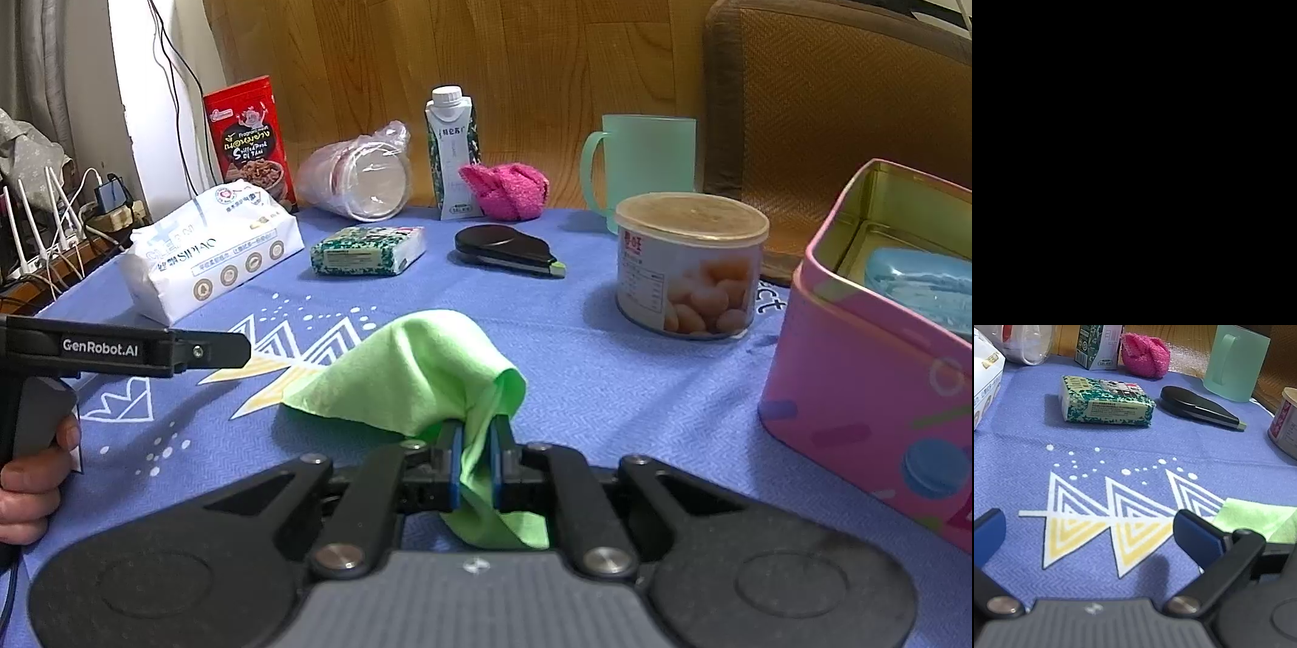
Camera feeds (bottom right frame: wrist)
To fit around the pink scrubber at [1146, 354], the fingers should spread 6.7 cm.
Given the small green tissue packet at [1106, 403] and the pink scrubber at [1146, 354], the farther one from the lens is the pink scrubber.
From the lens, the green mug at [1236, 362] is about 36.6 cm away.
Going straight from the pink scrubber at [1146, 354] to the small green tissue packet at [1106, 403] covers 16.2 cm.
